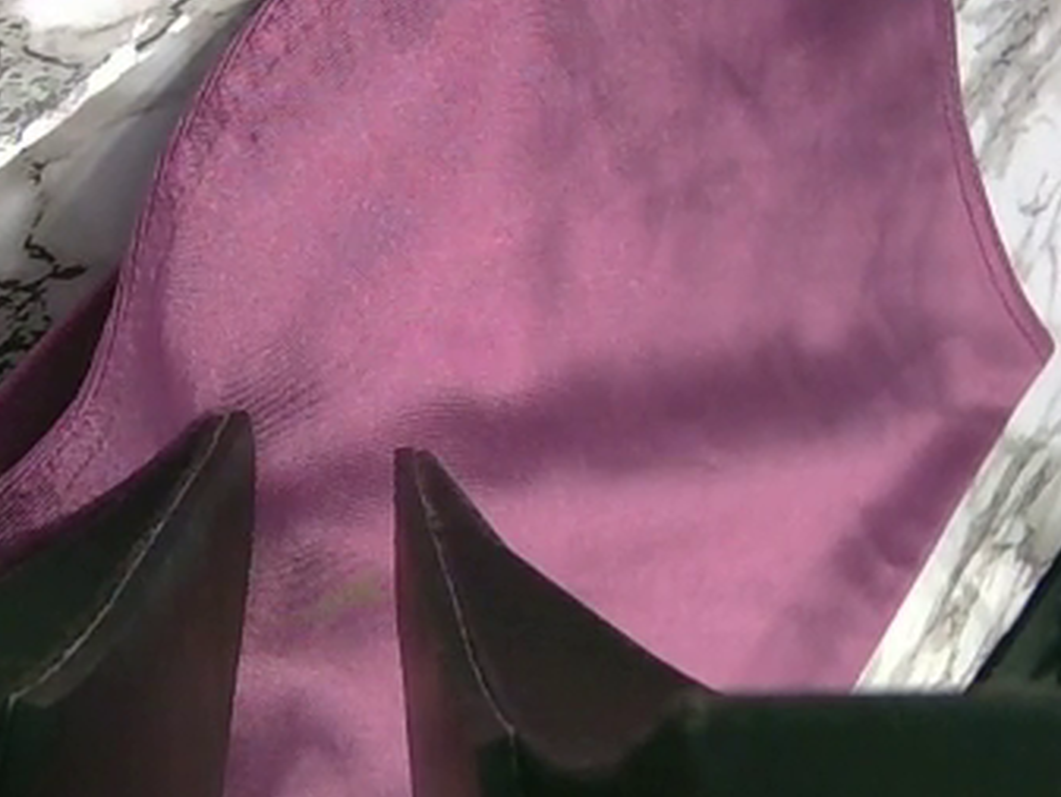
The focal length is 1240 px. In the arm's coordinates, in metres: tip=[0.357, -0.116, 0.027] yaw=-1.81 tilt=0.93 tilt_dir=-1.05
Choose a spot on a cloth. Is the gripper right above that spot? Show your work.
Cloth: at (577, 193)
Spot straight below the gripper: (258, 458)
Error right in the image ≈ 0.066 m
Error up in the image ≈ 0.024 m
Image right, in the arm's axes = (cos(yaw), sin(yaw)) = (cos(-1.81), sin(-1.81)) = (-0.237, -0.972)
Image up, in the arm's axes = (-sin(yaw), cos(yaw)) = (0.972, -0.237)
Move = error right × image right + error up × image up = 0.066 × (-0.237, -0.972) + 0.024 × (0.972, -0.237) = (0.008, -0.070) m
New position = tip + move = (0.357, -0.116) + (0.008, -0.070) = (0.365, -0.186) m
Distance to move = √(0.008² + (-0.070)²) = 0.070 m
Lined up (within 0.02 m)? 0.070 ≥ 0.02, so no
